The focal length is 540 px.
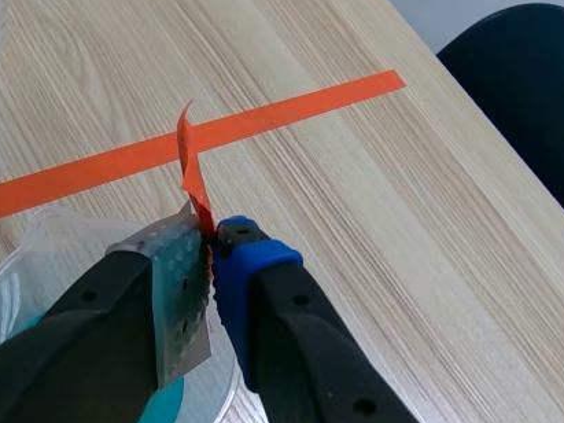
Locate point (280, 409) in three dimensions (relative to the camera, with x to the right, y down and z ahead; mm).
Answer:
(0, 33, 88)

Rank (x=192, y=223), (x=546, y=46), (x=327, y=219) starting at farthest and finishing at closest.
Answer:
(x=546, y=46) > (x=327, y=219) > (x=192, y=223)

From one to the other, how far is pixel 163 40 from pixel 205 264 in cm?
29.3

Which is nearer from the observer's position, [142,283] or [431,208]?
[142,283]

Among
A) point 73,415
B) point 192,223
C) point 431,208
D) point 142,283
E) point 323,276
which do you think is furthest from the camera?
point 431,208

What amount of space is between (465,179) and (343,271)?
0.496 feet

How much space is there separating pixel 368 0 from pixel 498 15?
0.120m

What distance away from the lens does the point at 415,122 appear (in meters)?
0.439

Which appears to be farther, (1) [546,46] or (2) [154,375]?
(1) [546,46]

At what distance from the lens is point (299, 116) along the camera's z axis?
1.294 ft

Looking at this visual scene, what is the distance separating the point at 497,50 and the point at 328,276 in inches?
11.97

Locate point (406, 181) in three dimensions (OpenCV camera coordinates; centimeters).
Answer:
(9.2, -2.2, 40.2)

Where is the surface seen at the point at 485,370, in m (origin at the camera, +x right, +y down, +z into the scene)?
(0.129, 0.101, 0.343)

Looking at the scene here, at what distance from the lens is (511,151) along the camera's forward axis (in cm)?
47.0

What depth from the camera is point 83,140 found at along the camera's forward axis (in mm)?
316

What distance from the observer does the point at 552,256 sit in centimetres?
42.3

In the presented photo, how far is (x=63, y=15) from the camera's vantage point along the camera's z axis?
1.175 feet

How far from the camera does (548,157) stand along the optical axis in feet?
1.608

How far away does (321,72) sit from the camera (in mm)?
428

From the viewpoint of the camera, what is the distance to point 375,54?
1.530ft

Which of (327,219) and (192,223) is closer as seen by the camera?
(192,223)

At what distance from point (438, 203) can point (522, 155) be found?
150 mm

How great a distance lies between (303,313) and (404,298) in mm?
272
